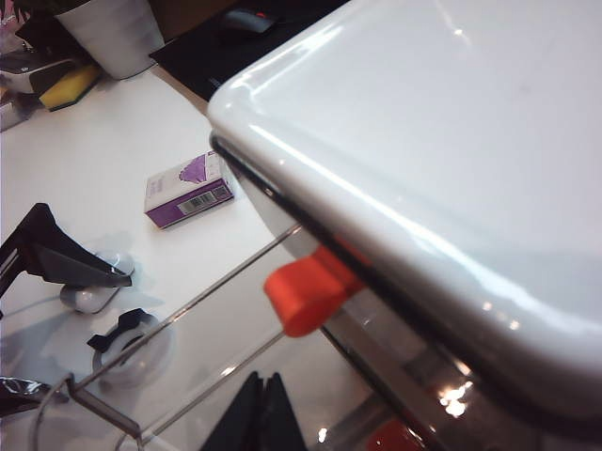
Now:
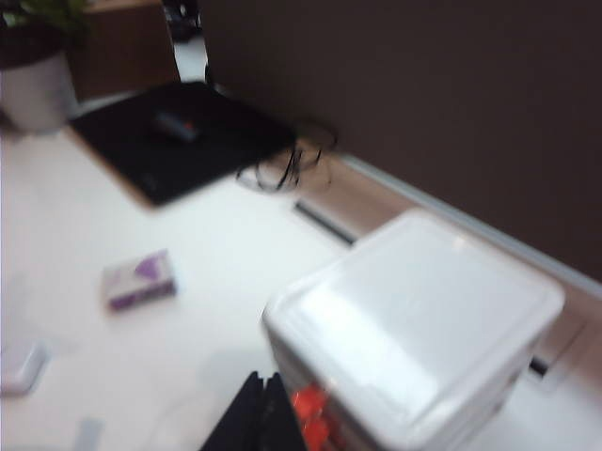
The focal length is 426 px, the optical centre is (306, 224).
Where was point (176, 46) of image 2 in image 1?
out of view
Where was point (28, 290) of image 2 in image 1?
[88, 218]
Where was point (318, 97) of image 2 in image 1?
out of view
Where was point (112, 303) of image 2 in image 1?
[153, 217]
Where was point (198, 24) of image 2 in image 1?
out of view
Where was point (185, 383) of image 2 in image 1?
[231, 309]
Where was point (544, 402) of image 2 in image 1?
out of view
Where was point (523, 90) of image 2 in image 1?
out of view
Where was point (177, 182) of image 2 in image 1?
hidden
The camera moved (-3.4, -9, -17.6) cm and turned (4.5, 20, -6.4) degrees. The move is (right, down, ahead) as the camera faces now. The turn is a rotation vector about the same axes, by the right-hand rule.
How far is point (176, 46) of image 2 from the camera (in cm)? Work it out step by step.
Match in image 1: out of view, so can't triangulate
Estimated depth ≈ 115.1 cm
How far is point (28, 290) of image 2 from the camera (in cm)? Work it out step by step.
Match in image 1: (88, 218)
Lens distortion: small
Corrected for the turn = (88, 218) rotated by (-4.5, -20, 6.4) degrees = (-151, 213)
Parallax in x = -151 - 28 = -179 px
Pixels from centre = -151 - 306 = -457 px
Depth = (focal length × move right - pixels from centre × move ahead) / parallax = (426 × (-3.4) - (-457) × (-17.6)) / (-179) = (-1448.4 - 8043.2) / (-179) = -9491.6 / (-179) = 53.0 cm
